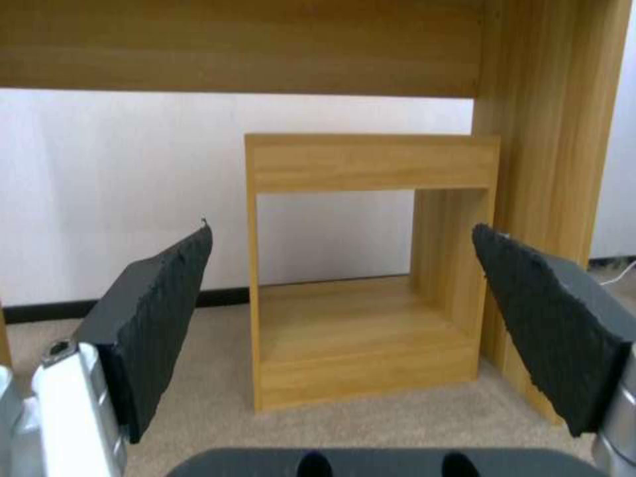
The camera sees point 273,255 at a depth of 1.192 m.
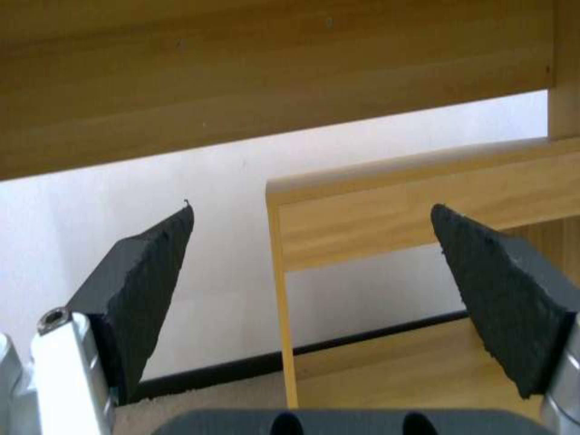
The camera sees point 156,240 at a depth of 0.093 m.
